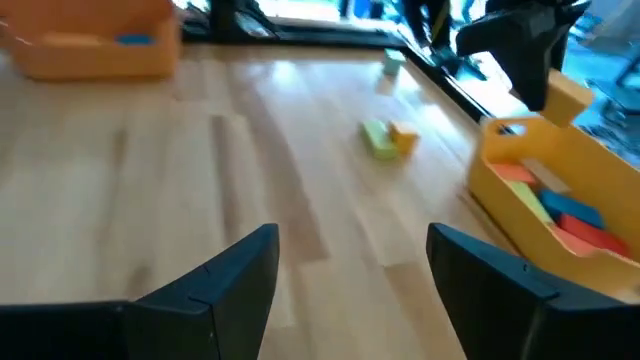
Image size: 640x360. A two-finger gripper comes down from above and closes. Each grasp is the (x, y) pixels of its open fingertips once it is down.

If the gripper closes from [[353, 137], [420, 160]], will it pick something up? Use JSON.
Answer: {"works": false, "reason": "slips"}

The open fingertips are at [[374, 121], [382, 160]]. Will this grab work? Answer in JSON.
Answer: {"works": true}

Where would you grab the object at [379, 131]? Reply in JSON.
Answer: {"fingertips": [[354, 127], [419, 150]]}

